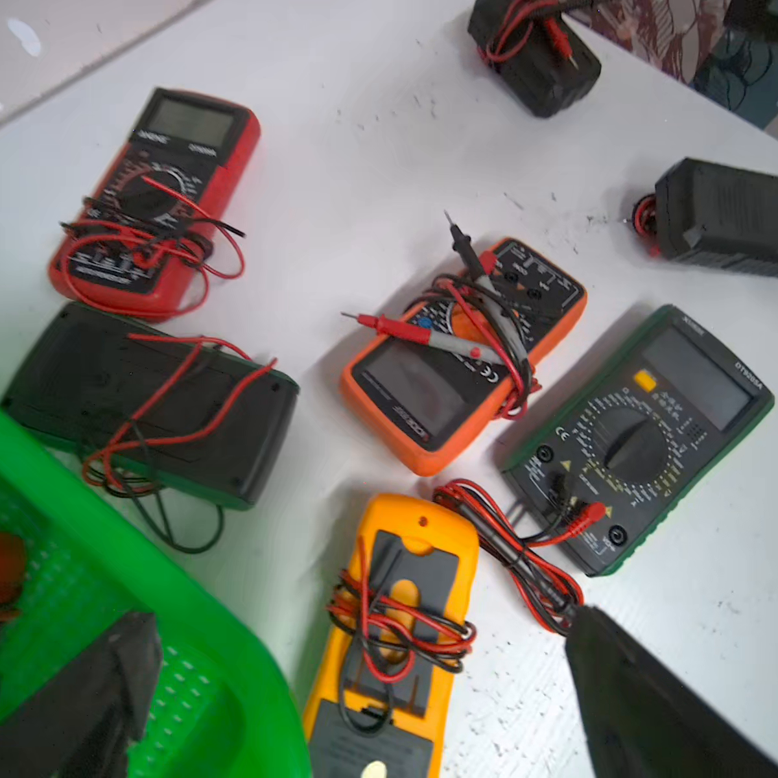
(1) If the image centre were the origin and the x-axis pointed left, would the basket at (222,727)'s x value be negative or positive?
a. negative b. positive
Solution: b
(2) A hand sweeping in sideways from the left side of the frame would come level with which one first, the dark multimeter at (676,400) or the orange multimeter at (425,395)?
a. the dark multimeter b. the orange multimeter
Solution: b
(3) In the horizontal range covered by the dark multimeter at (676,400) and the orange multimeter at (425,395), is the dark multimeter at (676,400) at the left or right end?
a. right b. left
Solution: a
